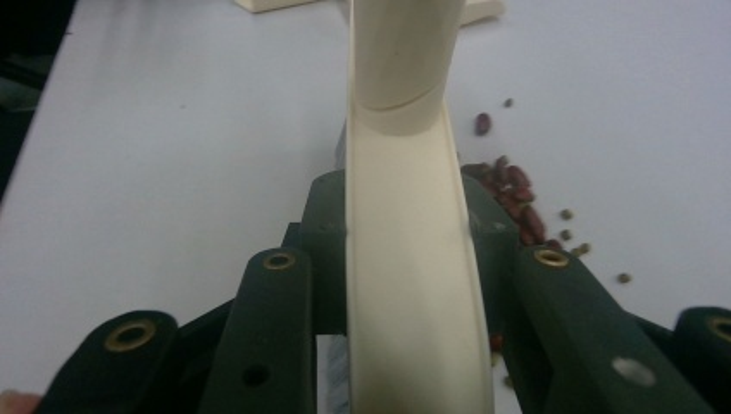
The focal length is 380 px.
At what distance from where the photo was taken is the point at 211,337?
0.067m

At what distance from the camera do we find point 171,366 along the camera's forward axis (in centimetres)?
5.7

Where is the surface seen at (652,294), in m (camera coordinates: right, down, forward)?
(0.120, 0.036, 0.155)

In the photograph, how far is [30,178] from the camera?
201mm

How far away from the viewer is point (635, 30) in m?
0.263

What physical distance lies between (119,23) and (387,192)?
0.310 metres

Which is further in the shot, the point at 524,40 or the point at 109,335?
the point at 524,40

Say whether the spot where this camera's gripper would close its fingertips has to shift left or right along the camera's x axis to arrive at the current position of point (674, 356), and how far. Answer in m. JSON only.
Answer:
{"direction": "right", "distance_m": 0.042}

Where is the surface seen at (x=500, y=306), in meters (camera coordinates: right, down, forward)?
(0.029, 0.021, 0.080)

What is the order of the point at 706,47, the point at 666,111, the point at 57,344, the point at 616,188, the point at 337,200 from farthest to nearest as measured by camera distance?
the point at 706,47
the point at 666,111
the point at 616,188
the point at 57,344
the point at 337,200

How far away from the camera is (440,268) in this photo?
7.5cm

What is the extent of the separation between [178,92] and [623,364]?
0.260 m

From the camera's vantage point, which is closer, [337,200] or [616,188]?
[337,200]

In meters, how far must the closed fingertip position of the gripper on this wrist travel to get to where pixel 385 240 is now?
0.034

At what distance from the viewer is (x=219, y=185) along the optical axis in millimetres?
194

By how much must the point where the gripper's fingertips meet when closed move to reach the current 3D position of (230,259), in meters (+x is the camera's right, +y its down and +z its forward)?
(-0.070, 0.017, 0.058)

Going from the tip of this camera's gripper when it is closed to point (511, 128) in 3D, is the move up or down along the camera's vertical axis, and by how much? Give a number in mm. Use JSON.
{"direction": "up", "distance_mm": 51}

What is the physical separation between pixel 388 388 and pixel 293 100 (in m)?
0.197

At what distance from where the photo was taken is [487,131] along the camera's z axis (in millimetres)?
210

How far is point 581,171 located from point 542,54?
10.1 cm

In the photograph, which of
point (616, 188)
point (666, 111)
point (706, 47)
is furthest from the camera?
point (706, 47)

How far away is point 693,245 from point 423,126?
15.7 centimetres

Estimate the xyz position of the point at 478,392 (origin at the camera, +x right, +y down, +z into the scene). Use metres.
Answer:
(0.019, 0.032, 0.064)

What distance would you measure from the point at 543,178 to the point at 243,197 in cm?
15.3

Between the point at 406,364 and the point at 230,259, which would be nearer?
the point at 406,364

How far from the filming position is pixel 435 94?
0.088 meters

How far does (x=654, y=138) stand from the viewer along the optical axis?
205mm
